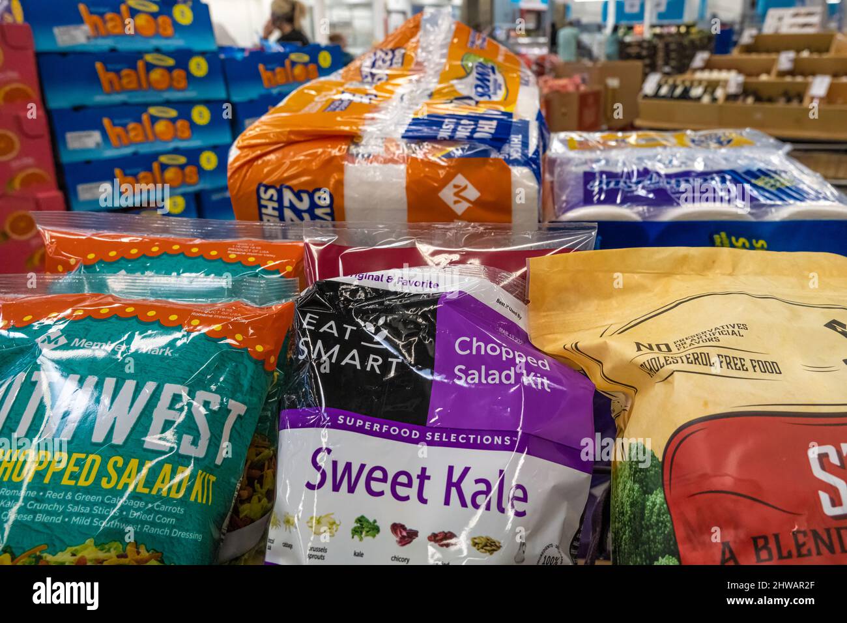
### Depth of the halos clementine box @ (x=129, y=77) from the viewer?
63.2 in

